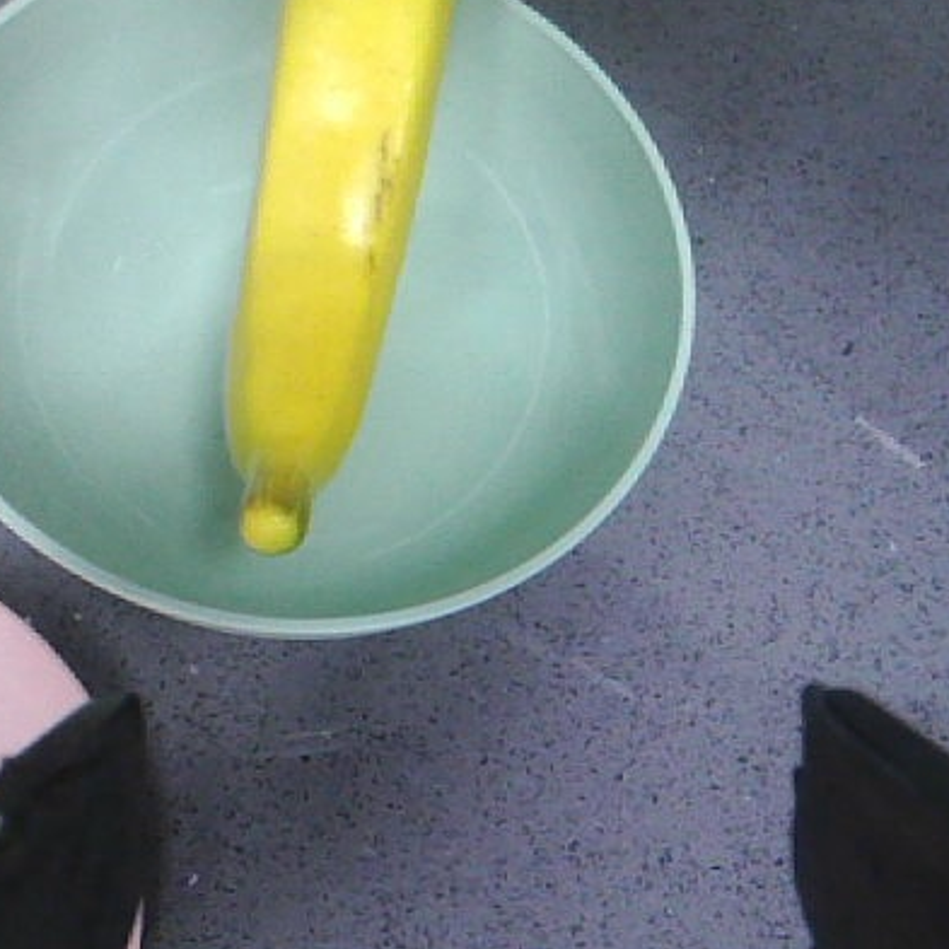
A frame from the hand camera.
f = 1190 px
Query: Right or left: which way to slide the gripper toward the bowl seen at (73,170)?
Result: Relative to the end effector, the bowl seen at (73,170) falls on the left.
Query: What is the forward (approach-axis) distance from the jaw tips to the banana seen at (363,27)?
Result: Measured along the approach axis, the fingertips are short of the banana seen at (363,27) by 23.8 centimetres.
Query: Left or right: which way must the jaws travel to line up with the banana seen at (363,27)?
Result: Aligning the TCP with the banana seen at (363,27) requires a shift to the left.
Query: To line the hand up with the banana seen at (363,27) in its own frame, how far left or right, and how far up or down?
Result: The in-plane displacement from the gripper axis to the banana seen at (363,27) amounts to 2.4 centimetres to the left and 7.7 centimetres up.
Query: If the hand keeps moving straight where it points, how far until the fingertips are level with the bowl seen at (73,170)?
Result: The forward distance from the fingertips along the gripper's pointing direction to the bowl seen at (73,170) is 24.9 centimetres.
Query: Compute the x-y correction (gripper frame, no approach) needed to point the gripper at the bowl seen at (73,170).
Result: The alignment correction needed for the bowl seen at (73,170) in gripper coordinates is 10.7 centimetres to the left and 4.0 centimetres up.
